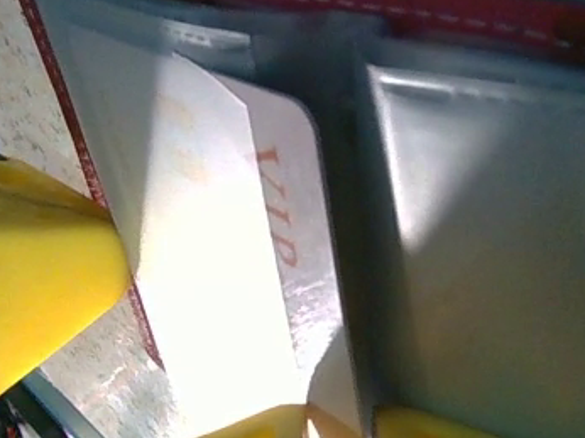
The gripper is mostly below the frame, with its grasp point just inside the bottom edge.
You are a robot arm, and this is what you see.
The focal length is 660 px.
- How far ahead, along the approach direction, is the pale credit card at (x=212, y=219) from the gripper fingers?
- 2.3 cm
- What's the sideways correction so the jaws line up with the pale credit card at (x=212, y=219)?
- Left by 2.0 cm
